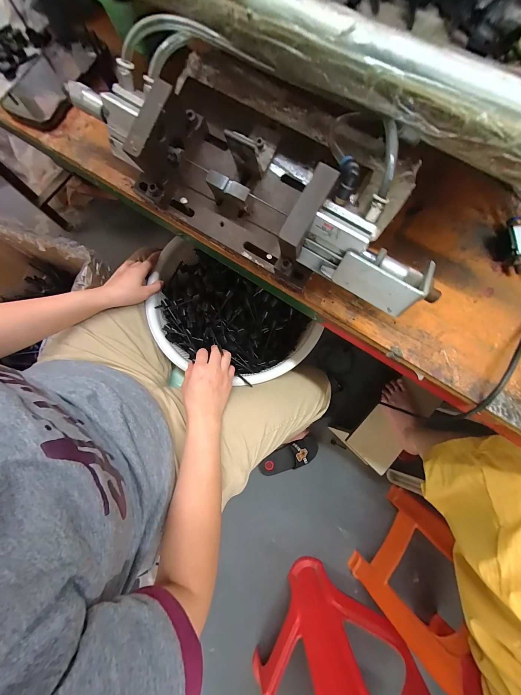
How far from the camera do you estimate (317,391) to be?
499 millimetres

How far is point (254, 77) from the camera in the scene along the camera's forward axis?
0.306 metres

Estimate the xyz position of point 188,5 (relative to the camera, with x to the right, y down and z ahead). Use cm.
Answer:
(-6.5, -30.7, 22.4)

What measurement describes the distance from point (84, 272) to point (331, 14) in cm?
62.9

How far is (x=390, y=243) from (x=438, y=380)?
17.9cm

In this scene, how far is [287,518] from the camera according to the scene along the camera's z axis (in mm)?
923

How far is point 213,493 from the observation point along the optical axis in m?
0.321

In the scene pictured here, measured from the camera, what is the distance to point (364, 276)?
230 millimetres

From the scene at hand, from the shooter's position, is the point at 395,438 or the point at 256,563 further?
the point at 256,563

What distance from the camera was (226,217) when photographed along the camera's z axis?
0.975 feet

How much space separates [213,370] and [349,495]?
84.8cm

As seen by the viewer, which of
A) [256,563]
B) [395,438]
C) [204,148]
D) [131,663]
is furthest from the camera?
[256,563]

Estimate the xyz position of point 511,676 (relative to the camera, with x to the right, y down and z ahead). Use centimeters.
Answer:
(36.2, 47.6, 35.8)

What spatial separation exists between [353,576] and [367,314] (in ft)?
3.313

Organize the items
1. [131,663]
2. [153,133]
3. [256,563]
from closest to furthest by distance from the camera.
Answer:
[131,663]
[153,133]
[256,563]

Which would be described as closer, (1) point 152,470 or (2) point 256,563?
(1) point 152,470

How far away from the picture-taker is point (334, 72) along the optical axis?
0.668 ft

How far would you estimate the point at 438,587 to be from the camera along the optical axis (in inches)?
32.89

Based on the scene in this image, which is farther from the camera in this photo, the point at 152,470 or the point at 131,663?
the point at 152,470

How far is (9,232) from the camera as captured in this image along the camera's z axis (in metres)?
0.617

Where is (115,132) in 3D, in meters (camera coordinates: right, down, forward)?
(-0.155, -0.229, 0.266)

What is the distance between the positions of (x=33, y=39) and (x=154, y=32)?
348 millimetres

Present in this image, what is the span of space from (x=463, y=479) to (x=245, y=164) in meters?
0.586
